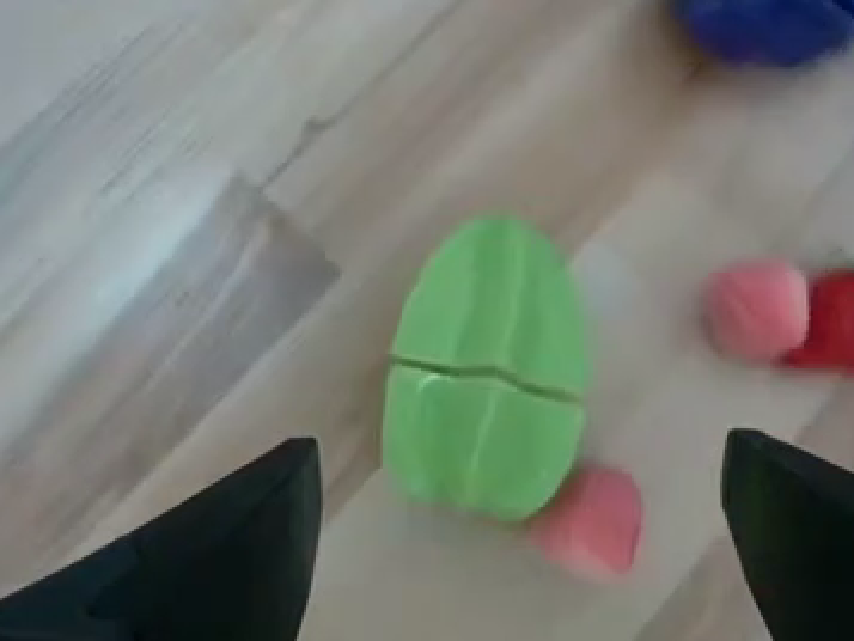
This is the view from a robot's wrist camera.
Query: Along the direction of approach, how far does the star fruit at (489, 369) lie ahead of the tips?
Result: approx. 7.0 centimeters
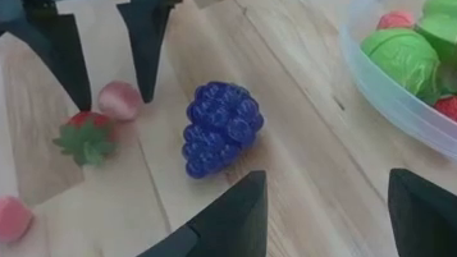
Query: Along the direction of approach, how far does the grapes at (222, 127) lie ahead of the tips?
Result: approx. 13.7 centimeters
